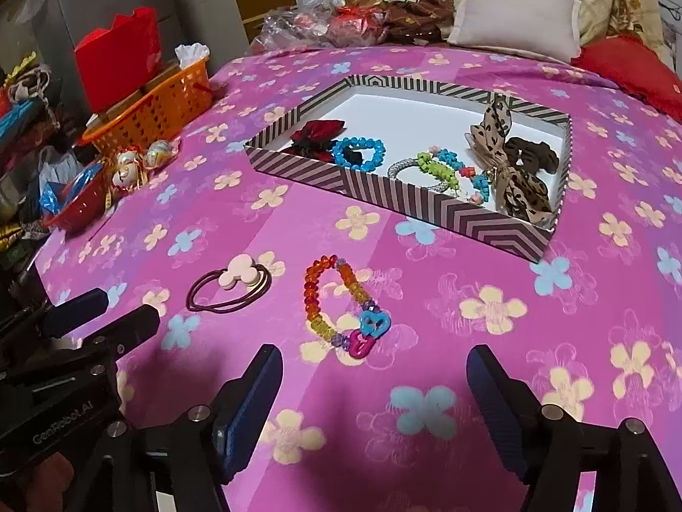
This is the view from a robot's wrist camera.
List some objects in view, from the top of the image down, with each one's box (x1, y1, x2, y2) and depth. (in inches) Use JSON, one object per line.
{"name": "orange plastic basket", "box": [79, 58, 212, 156], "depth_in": 18.1}
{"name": "dark red scrunchie", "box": [283, 119, 362, 165], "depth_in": 12.3}
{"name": "blue beaded bracelet", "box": [332, 137, 386, 172], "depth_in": 12.3}
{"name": "dark brown scrunchie", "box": [504, 137, 559, 175], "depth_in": 10.1}
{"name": "colorful beaded bracelet", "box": [429, 146, 490, 205], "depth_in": 10.4}
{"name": "colorful beaded bracelet", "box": [304, 255, 391, 359], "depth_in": 7.9}
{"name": "brown hair tie", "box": [186, 264, 272, 314], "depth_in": 9.4}

